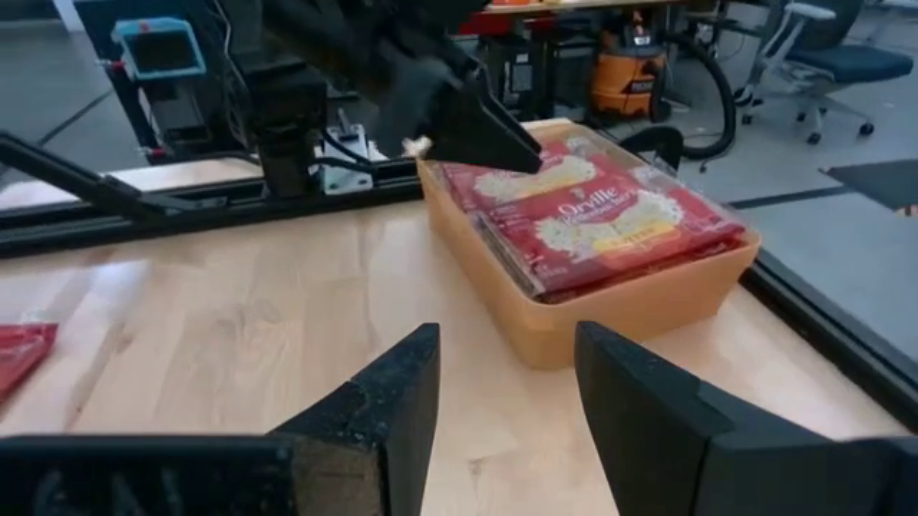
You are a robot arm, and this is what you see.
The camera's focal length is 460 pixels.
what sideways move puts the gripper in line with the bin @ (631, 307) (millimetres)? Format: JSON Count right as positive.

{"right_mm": 97}

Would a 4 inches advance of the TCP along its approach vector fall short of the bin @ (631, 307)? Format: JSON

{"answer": true}

